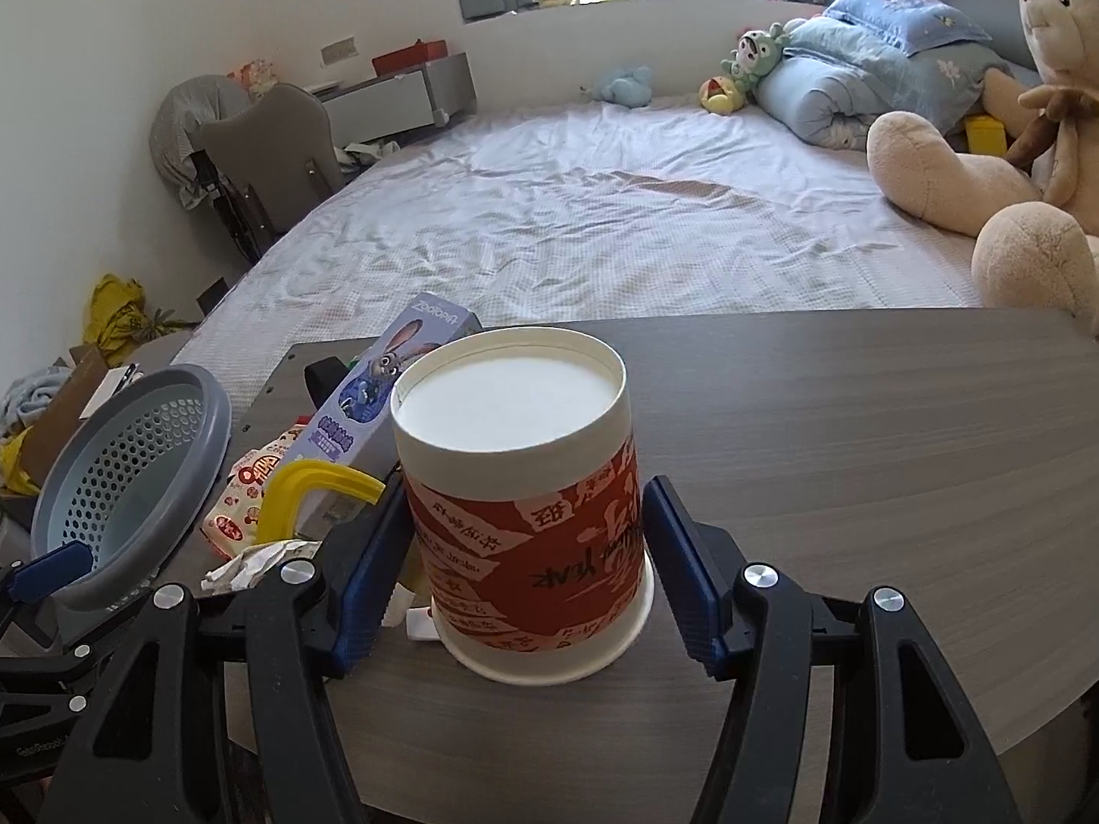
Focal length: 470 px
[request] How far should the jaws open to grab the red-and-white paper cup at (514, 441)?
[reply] It measures about 5 cm.
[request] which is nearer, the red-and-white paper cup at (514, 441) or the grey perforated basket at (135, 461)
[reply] The red-and-white paper cup, it seems.
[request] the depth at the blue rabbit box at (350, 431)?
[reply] Estimated at 23 cm.
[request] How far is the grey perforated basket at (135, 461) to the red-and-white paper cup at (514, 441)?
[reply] Best guess: 54 cm.
